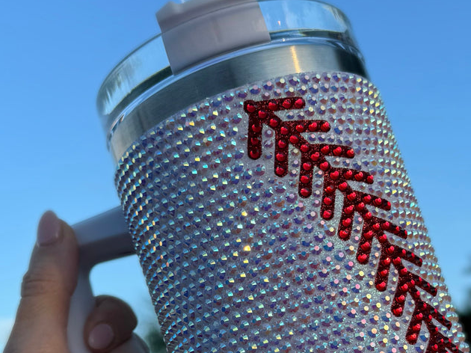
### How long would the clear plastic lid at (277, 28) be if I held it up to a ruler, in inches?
3.5 in.

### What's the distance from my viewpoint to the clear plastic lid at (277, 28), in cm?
48.8 cm.

